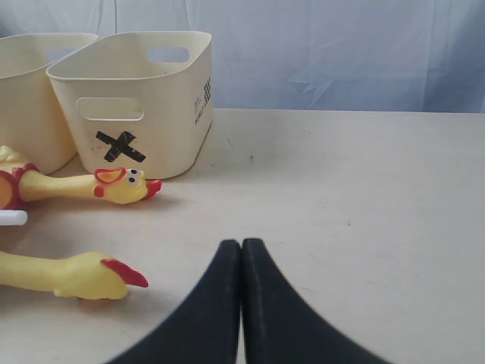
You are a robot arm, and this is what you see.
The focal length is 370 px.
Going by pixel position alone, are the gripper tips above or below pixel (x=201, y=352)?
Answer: above
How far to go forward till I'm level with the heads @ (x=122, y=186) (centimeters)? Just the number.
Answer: 29.4
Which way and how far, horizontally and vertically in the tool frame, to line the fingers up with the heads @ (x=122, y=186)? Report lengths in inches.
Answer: 5.2 to the left, then 3.9 down
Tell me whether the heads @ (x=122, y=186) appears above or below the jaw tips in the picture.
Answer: above
